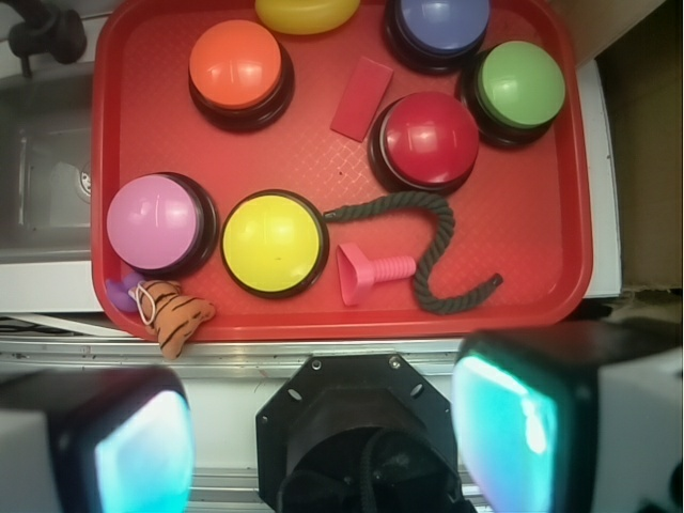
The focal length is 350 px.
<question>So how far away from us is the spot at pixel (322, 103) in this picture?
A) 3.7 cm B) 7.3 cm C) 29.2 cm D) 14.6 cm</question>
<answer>C</answer>
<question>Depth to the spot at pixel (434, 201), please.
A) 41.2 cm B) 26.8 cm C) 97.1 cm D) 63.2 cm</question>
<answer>B</answer>
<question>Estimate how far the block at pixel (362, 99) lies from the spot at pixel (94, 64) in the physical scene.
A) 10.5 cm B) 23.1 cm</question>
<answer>B</answer>
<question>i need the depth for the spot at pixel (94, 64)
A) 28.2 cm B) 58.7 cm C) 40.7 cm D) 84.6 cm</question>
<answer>A</answer>
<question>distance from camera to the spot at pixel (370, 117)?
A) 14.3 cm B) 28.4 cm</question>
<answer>B</answer>
